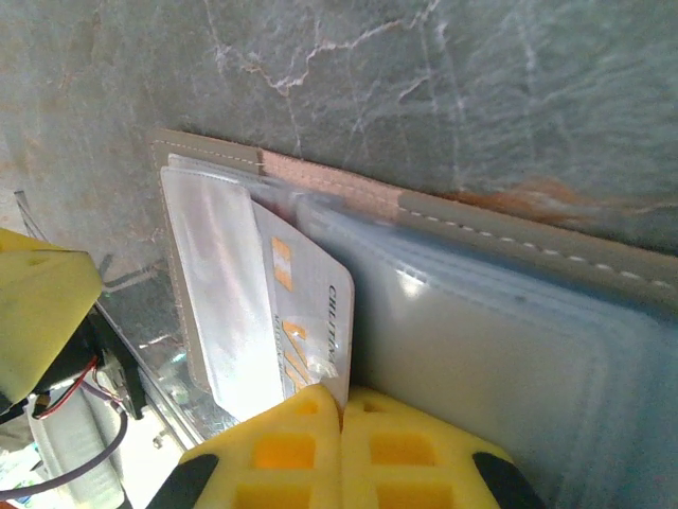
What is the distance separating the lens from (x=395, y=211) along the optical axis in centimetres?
7.5

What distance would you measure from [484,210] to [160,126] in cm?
11.9

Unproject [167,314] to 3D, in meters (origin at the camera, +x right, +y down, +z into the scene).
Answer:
(-0.088, 0.032, 0.207)

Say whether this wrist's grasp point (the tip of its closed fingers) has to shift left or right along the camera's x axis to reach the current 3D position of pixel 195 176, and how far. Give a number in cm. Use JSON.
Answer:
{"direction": "left", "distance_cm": 4.3}

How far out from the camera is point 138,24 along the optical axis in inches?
5.06

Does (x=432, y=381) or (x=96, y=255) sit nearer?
(x=432, y=381)

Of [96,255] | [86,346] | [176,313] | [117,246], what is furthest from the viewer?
[86,346]

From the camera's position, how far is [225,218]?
114mm

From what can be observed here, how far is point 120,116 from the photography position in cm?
16.6

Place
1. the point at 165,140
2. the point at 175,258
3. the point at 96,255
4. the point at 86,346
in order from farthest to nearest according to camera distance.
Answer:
the point at 86,346 → the point at 96,255 → the point at 175,258 → the point at 165,140

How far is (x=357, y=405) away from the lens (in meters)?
0.080

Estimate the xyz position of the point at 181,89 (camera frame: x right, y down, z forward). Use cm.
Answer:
(-4.8, -4.7, 12.1)

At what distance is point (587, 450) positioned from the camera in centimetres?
5.7

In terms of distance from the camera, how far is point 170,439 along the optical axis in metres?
0.313

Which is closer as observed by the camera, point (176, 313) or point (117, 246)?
point (176, 313)

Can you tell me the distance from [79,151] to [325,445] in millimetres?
236

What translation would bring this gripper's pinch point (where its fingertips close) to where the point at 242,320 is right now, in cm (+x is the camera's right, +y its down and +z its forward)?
(-3.1, -1.4, 3.1)

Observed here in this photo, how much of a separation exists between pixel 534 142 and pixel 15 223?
708 mm

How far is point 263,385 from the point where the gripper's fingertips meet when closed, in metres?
0.042

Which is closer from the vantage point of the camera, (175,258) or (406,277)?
(406,277)

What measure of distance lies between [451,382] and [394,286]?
1.9 centimetres

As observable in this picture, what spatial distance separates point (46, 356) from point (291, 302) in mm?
74

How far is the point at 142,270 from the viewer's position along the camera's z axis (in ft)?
0.709

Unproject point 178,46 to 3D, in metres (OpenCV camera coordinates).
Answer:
(-0.046, -0.057, 0.115)

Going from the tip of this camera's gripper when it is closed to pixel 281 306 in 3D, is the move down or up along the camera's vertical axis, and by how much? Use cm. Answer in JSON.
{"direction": "up", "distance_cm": 2.2}

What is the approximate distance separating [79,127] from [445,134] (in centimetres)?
22.1

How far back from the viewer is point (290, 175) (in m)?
0.093
